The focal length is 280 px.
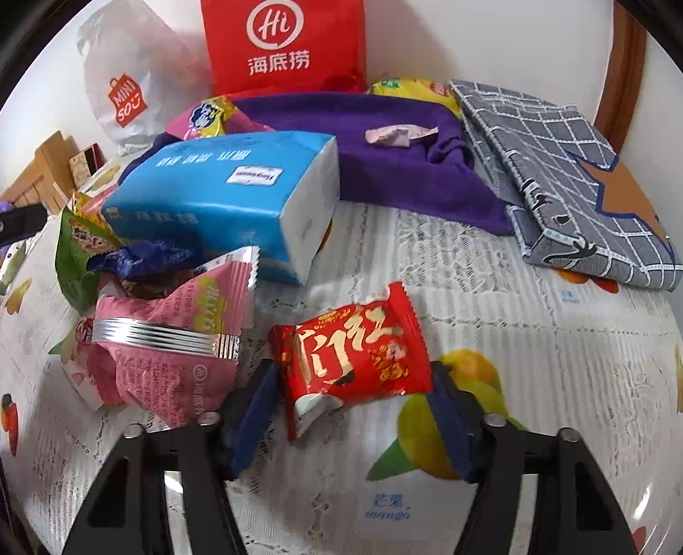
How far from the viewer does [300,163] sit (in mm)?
128

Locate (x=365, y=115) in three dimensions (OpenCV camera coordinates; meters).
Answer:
(0.029, -0.211, 0.311)

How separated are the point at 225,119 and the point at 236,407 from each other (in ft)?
0.92

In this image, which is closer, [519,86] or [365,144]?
[365,144]

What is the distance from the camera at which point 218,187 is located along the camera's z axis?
0.12 m

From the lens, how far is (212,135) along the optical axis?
0.772ft

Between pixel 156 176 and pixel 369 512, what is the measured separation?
8.27 inches

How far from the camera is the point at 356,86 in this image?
0.31 meters

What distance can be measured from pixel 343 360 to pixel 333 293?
0.06 meters

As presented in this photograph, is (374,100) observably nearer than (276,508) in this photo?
No

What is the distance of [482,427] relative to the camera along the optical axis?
6.5 centimetres

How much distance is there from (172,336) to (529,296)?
0.606ft

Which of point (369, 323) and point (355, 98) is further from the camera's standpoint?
point (355, 98)

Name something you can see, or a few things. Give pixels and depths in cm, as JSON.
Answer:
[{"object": "pink packet", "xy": [168, 348], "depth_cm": 7.9}, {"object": "dark blue packet", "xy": [141, 259], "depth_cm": 10.6}, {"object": "red packet", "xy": [351, 352], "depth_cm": 9.7}, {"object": "folded grey checked cloth box", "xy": [569, 178], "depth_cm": 20.2}]

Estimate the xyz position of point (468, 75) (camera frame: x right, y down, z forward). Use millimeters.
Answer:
(209, -350, 337)

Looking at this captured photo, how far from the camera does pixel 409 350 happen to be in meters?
0.10

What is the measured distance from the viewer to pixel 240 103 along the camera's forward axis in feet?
1.10

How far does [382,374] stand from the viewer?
0.309 ft
